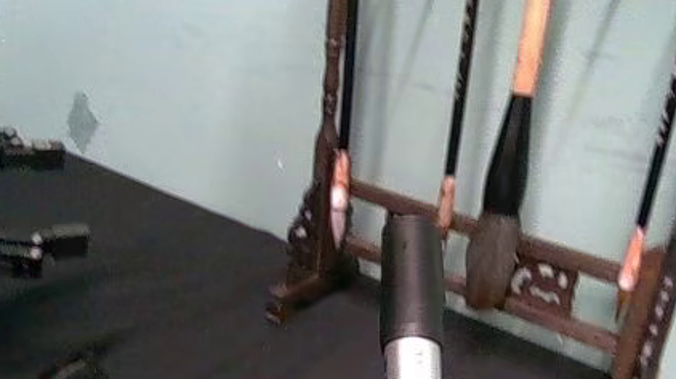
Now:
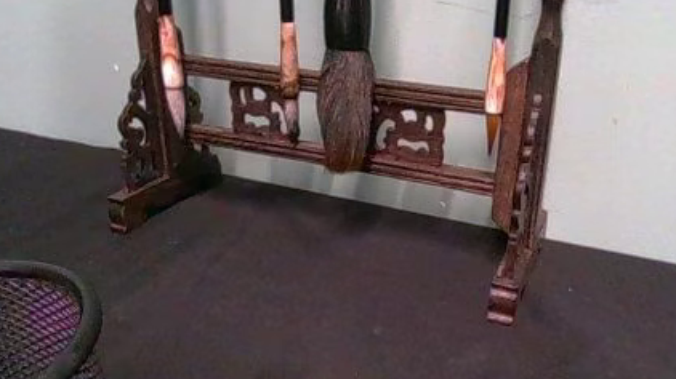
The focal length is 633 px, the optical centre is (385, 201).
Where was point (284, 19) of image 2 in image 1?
[446, 174]
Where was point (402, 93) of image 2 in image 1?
[543, 252]
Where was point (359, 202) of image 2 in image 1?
[481, 323]
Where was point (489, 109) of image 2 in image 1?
[622, 284]
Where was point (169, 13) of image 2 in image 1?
[345, 147]
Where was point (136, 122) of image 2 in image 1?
[301, 230]
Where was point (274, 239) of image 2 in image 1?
hidden
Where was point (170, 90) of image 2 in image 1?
[336, 211]
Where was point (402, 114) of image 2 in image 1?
[539, 267]
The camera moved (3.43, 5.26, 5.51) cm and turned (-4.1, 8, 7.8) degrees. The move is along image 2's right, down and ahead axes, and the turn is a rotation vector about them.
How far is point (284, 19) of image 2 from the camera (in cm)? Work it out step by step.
Same point in image 1: (446, 174)
Lens distortion: small
Without the rotation = (446, 174) rotated by (4.1, -8, -7.8) degrees = (350, 127)
Shift in y = 127 - 19 = 108 px
Pixels from centre = 127 - 201 = -74 px
Depth = (focal length * move down - pixels from centre * move ahead) / shift = (633 * 5.26 - (-74) * 5.51) / 108 = (3329.58 - (-407.74)) / 108 = 3737.32 / 108 = 34.6 cm
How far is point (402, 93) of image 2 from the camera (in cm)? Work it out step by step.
Same point in image 1: (543, 252)
Lens distortion: small
Without the rotation = (543, 252) rotated by (4.1, -8, -7.8) degrees = (454, 191)
Shift in y = 191 - 93 = 98 px
Pixels from centre = 191 - 201 = -10 px
Depth = (focal length * move down - pixels from centre * move ahead) / shift = (633 * 5.26 - (-10) * 5.51) / 98 = (3329.58 - (-55.1)) / 98 = 3384.68 / 98 = 34.5 cm
